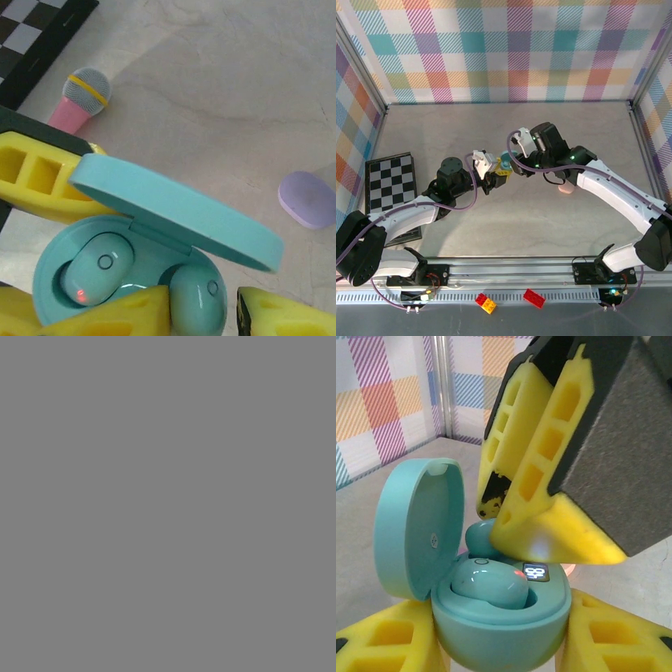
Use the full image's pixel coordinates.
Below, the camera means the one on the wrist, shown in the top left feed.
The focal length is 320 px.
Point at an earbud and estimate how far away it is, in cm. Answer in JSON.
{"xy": [194, 311], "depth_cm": 8.4}
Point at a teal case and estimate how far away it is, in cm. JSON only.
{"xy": [45, 271], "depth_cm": 8.9}
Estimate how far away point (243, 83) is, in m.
0.38
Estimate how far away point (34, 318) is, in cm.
9.3
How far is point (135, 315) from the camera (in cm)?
7.3
